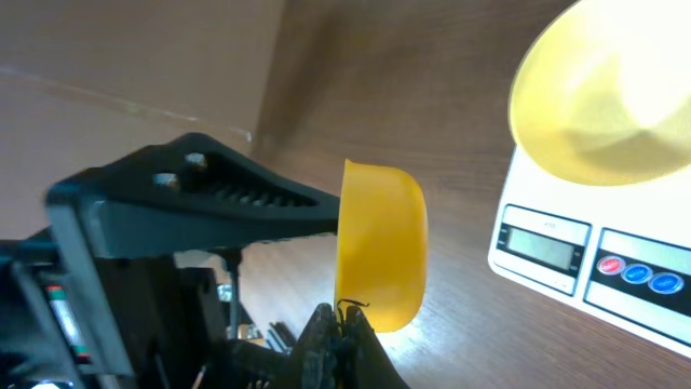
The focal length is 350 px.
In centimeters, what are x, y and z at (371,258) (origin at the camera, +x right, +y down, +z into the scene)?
(0.9, 1.9, 10.4)

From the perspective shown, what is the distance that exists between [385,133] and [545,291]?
0.282 m

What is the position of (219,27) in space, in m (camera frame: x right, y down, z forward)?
(-0.292, -0.396, 0.829)

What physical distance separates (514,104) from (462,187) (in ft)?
0.452

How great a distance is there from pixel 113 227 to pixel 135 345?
48mm

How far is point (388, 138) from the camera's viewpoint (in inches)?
18.72

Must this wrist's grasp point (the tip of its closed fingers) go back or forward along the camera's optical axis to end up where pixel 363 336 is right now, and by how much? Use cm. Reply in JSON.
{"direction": "back", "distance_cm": 2.2}

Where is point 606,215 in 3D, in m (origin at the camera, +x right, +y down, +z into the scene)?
(0.181, 0.015, 0.238)

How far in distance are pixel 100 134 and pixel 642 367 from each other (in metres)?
0.934

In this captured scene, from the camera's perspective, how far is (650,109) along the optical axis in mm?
212

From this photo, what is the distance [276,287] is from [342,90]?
39.2cm

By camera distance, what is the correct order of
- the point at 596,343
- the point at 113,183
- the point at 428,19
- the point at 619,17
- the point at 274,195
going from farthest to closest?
the point at 428,19 > the point at 596,343 > the point at 619,17 > the point at 274,195 > the point at 113,183

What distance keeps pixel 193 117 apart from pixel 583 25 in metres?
0.811

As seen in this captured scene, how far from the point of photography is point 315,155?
24.99 inches

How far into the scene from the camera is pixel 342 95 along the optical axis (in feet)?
1.929

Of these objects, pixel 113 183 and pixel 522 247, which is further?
pixel 522 247

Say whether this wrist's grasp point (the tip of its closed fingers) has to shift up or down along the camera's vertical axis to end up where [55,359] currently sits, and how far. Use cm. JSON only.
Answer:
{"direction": "down", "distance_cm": 2.3}

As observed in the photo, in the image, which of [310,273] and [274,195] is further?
[310,273]

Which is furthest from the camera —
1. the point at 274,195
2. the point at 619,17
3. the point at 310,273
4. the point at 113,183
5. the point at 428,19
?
the point at 310,273

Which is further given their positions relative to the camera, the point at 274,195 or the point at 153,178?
the point at 274,195

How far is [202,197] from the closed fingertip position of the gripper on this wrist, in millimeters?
56

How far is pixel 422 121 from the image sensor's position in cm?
42.8

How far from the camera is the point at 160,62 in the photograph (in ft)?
2.580

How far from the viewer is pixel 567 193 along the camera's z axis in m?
0.259

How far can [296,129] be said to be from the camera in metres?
0.716

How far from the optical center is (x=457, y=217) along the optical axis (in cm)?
36.6

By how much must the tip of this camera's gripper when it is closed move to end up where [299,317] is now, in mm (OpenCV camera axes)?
(-73, 175, 503)
